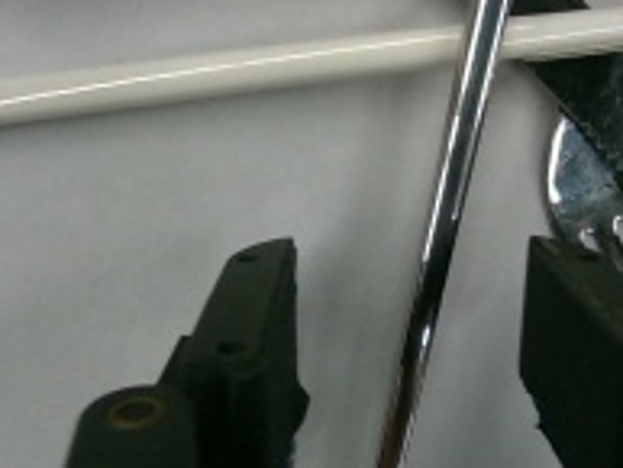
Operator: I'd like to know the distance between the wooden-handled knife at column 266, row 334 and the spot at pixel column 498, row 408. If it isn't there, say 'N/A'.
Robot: N/A
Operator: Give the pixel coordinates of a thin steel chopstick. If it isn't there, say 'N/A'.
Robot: column 440, row 227
